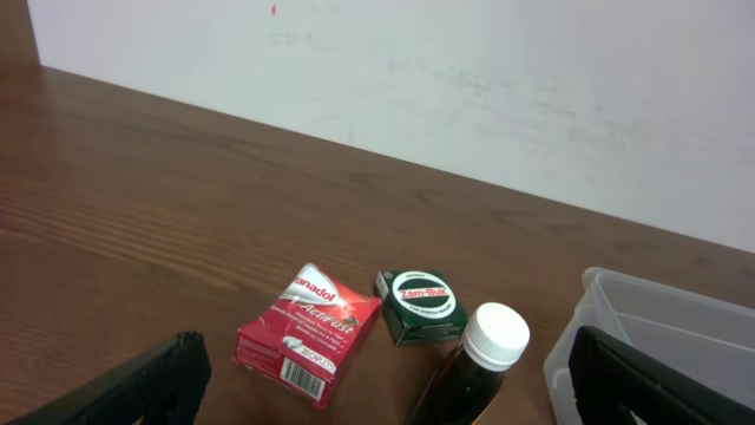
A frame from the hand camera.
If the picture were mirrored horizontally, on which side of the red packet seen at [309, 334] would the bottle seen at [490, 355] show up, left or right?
left
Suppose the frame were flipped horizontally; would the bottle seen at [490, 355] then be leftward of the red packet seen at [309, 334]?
yes
